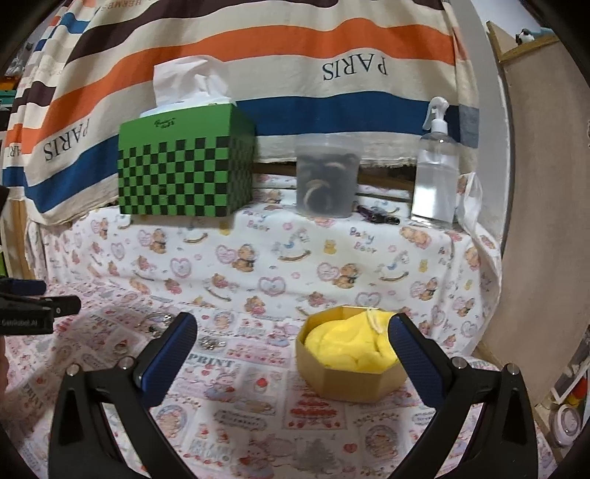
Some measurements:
What's the distance to the spot at 347,161 from the camera position? Roughly is fine.
Answer: 26cm
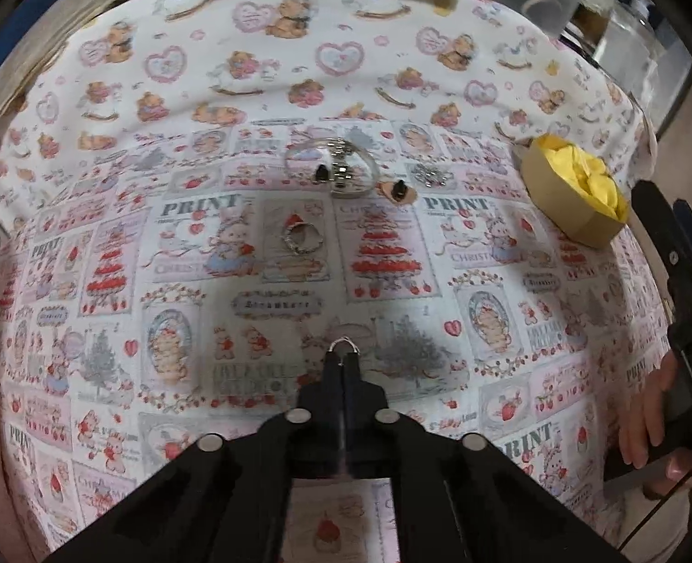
What's the distance to the spot at 410,364 from the camera position? Roughly is fine.
Answer: 13cm
